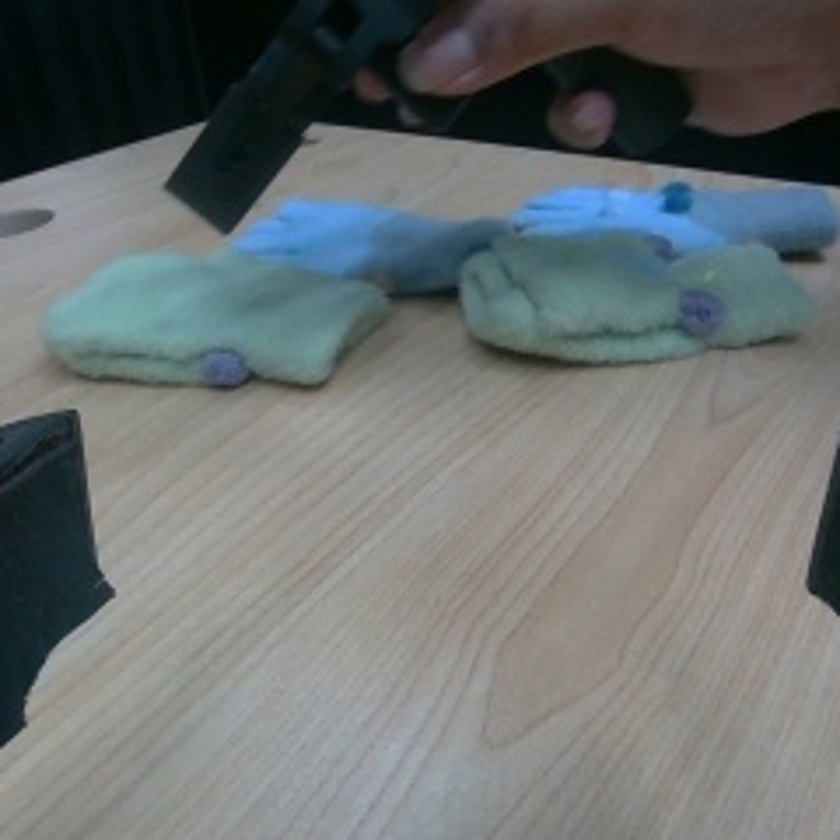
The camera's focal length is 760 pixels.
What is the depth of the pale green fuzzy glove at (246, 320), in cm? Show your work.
Real span ≈ 11.6 cm
Opposite edges: (47, 320), (379, 320)
Span in the image = 379 - 47 = 332 px
Distance = focal length × real span / span in the image = 760 × 11.6 / 332 = 26.6 cm
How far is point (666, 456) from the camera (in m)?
0.21
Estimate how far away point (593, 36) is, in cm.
20.0
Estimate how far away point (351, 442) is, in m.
0.23
